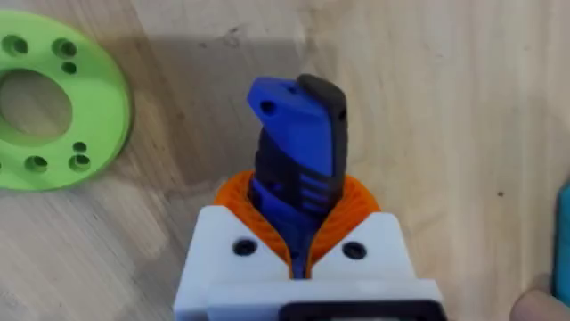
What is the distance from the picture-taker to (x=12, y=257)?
0.631ft

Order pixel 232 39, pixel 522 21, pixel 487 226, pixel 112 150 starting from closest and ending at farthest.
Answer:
pixel 112 150
pixel 232 39
pixel 522 21
pixel 487 226

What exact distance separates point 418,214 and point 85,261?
10.86 inches

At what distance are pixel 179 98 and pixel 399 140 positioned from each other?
176 millimetres

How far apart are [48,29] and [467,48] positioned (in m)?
0.28

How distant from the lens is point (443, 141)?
289mm

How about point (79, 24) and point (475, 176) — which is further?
point (475, 176)

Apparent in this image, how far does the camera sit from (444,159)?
299 millimetres

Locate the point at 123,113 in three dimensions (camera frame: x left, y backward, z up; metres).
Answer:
(0.085, -0.167, 0.022)

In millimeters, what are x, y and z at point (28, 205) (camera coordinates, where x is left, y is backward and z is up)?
(148, -185, -28)

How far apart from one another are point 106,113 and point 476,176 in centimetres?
32.4

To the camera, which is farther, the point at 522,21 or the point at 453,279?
the point at 453,279

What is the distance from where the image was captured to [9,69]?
0.15 meters

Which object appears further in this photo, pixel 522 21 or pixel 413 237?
pixel 413 237

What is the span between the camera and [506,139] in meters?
0.32

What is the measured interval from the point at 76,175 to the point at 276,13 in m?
0.14

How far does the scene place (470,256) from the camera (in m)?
0.38

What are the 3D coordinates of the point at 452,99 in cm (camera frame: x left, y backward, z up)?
(-13.9, -27.5, 4.8)

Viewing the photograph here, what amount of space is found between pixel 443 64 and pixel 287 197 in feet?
0.60

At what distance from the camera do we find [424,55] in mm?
248

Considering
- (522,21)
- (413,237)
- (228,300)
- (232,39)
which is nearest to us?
(228,300)

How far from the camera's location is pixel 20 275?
0.648ft

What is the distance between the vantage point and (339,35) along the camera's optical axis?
0.22 metres
